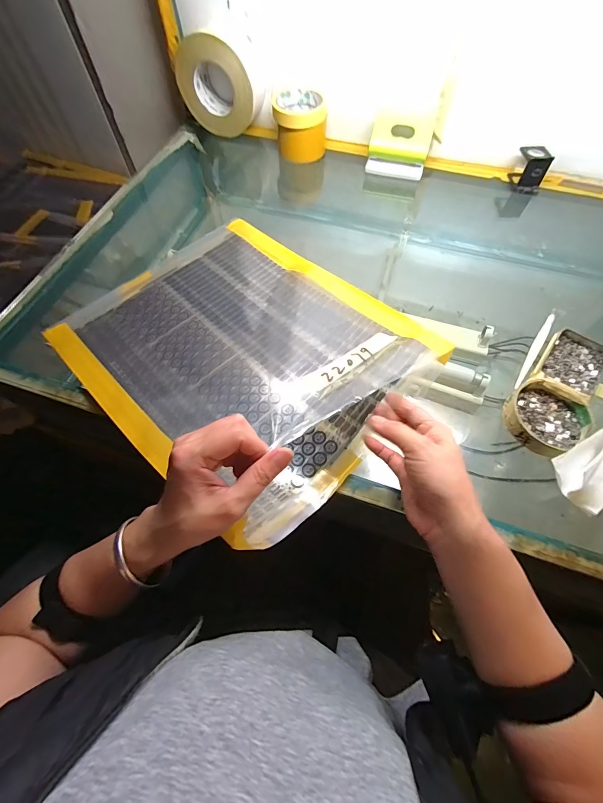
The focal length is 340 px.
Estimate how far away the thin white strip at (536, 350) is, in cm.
42.0
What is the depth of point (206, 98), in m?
0.583
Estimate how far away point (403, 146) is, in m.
0.559
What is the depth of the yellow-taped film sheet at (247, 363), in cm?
41.6
